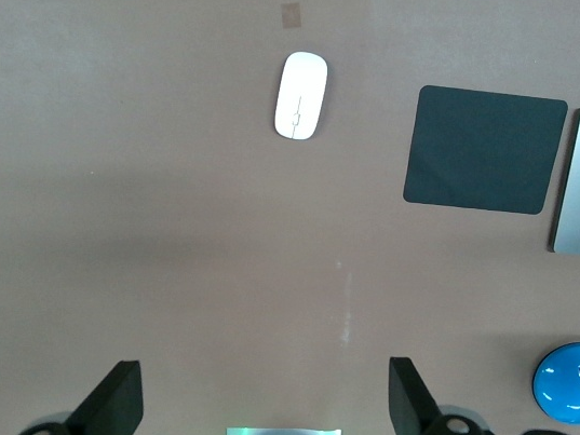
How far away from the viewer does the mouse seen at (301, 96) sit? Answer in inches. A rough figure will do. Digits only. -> 22
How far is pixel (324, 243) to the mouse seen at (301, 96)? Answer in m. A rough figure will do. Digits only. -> 0.21
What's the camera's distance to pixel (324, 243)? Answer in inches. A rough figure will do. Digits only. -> 24
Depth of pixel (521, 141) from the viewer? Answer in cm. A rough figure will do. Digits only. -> 58
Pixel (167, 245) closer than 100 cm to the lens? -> yep
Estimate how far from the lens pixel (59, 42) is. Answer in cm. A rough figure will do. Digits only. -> 54
